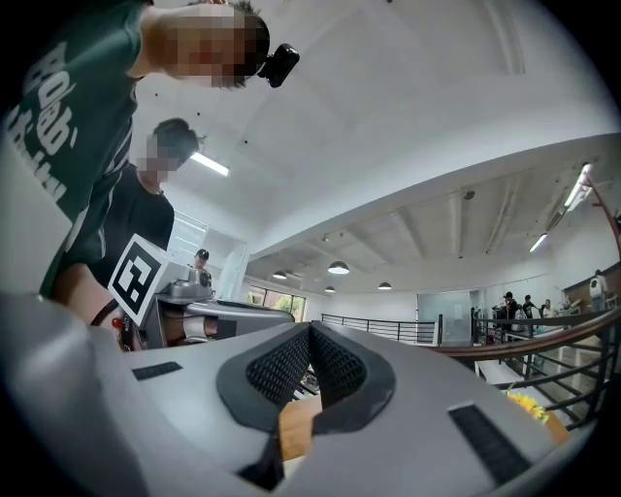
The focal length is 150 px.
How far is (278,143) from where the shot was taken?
248.0 centimetres

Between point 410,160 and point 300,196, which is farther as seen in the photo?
point 300,196

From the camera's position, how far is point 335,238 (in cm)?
443.2

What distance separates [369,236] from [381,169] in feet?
10.915

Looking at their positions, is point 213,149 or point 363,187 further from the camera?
point 213,149

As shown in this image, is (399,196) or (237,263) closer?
(399,196)

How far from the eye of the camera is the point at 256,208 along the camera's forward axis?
3610 millimetres

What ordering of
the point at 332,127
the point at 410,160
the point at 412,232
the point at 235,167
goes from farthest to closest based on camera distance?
the point at 412,232, the point at 235,167, the point at 332,127, the point at 410,160

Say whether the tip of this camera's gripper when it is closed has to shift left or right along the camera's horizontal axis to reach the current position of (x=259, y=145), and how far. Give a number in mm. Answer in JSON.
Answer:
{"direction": "left", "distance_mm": 1020}

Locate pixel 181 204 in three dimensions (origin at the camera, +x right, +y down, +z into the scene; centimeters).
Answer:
(-274.1, -95.1, 246.4)

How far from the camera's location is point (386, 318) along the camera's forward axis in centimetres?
559.4

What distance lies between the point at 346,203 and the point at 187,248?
3215mm

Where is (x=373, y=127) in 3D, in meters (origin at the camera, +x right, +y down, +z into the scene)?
(0.959, -1.853, 1.757)

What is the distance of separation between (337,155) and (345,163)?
42.6 cm

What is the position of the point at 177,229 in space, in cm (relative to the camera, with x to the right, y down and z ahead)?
(-284.0, -41.1, 247.3)

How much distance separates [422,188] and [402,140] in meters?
0.791

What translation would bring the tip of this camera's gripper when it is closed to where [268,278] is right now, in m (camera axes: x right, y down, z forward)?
(-1.782, 1.197, 5.931)

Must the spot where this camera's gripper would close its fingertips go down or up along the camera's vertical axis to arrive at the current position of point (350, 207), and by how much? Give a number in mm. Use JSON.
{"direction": "up", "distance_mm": 502}

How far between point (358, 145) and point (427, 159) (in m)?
1.214

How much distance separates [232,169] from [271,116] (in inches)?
60.55

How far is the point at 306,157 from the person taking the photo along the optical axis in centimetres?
272.5

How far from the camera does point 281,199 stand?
3.245 m

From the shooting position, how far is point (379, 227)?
4.028m

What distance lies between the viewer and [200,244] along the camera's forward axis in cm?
275.4

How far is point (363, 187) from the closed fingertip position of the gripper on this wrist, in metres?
1.666

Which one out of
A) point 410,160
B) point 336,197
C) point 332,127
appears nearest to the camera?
point 410,160

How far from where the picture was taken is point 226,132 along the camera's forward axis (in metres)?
2.184
